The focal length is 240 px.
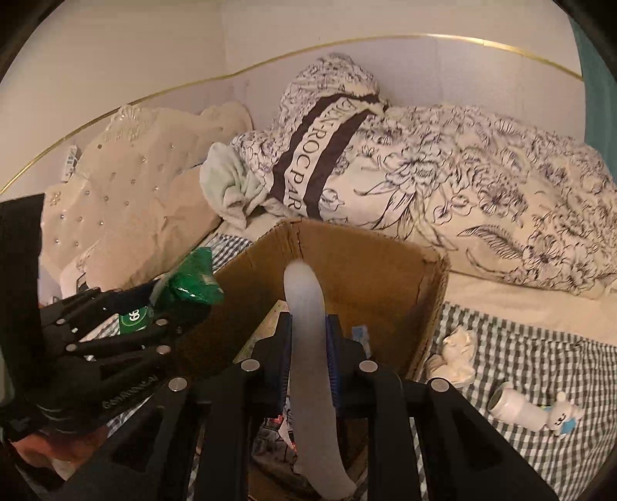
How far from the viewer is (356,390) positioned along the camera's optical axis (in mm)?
70

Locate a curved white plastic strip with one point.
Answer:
(309, 347)

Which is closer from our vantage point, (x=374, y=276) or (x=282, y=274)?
(x=374, y=276)

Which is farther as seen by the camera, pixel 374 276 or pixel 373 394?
pixel 374 276

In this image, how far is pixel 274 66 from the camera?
3.527 ft

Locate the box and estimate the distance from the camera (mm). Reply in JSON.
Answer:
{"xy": [365, 254], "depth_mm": 288}

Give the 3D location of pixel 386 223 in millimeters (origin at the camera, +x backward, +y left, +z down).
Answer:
(-395, -136, -61)

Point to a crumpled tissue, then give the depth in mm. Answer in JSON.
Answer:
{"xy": [458, 354], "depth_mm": 235}

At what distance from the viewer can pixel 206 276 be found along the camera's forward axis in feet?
0.527

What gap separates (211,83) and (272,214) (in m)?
1.294

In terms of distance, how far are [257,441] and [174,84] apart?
1686 mm

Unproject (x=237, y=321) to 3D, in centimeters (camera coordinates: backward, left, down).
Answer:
(-30.0, 9.3, 8.4)

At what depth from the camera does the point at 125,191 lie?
910 mm

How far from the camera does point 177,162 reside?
3.638 feet

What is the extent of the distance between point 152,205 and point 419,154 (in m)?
0.711

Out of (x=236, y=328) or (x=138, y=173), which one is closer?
(x=236, y=328)

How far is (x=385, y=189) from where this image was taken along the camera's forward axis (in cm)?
38.3

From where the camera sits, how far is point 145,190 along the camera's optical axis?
100.1 cm

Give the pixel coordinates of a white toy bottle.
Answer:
(531, 412)

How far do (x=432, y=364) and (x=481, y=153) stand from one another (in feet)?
1.343

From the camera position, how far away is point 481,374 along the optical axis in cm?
23.2

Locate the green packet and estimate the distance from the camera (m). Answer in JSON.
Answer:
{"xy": [193, 284], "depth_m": 0.146}
